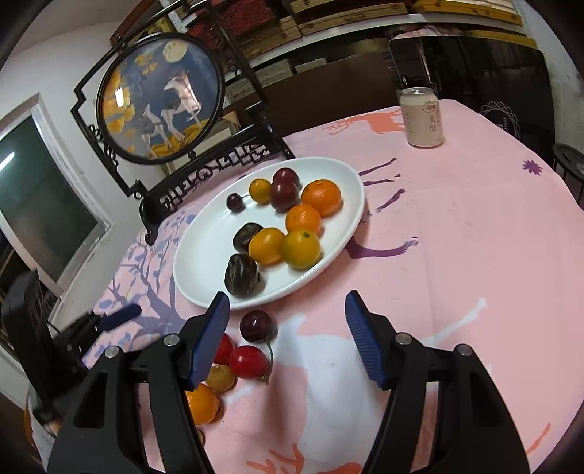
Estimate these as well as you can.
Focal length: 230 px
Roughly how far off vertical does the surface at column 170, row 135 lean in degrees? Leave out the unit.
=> 2
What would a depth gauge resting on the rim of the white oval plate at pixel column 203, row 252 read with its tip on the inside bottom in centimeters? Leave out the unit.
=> 3
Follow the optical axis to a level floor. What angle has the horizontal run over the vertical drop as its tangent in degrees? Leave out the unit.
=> 52
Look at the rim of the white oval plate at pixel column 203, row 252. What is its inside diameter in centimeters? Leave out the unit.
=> 25
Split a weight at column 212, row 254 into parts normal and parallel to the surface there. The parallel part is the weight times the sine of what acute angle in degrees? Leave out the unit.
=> 7
